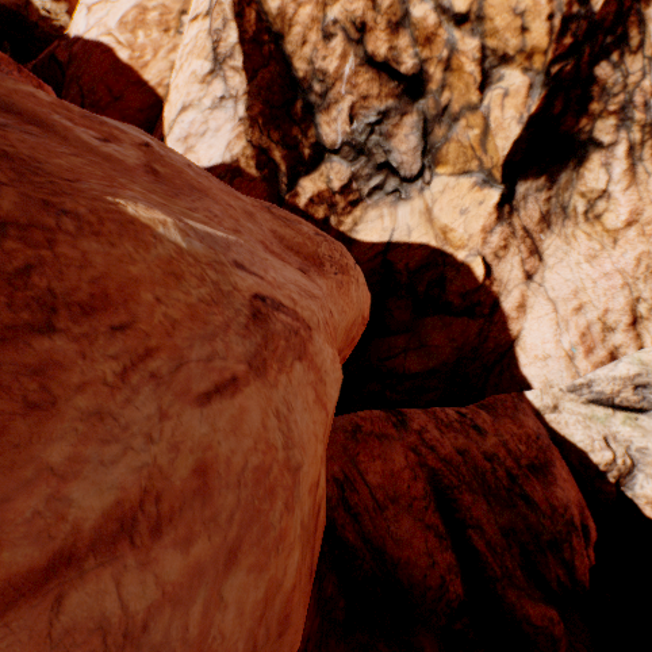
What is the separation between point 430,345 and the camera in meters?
13.7

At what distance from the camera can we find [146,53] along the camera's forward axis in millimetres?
18038

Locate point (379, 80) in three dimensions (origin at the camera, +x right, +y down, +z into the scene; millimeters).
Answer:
(1963, -8921, 15217)

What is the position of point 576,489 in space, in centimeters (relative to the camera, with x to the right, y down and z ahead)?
(622, 401, 1044)

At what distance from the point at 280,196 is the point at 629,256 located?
12113 mm

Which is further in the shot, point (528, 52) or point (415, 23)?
point (415, 23)

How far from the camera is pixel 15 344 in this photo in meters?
1.88

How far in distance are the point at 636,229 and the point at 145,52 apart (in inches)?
786

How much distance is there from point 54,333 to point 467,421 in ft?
32.5

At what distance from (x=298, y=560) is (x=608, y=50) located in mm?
15977

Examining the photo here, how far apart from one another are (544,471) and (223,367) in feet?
30.9

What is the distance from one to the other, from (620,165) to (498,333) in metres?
7.03

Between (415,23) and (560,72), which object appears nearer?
(560,72)

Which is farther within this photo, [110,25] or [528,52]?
[110,25]

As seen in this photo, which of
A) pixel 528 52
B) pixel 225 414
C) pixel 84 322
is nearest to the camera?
pixel 84 322

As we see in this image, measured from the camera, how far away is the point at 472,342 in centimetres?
1354

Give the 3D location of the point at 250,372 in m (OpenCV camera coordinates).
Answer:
(-0.46, 0.28, 2.76)

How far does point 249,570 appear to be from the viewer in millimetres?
2258

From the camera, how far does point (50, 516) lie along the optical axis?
5.51ft

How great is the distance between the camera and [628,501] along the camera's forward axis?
11.8m

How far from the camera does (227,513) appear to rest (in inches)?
87.0

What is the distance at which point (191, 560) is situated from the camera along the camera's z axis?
1972 millimetres

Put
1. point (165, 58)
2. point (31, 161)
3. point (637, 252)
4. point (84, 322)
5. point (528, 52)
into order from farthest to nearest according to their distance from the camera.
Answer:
point (165, 58) > point (637, 252) > point (528, 52) > point (31, 161) > point (84, 322)
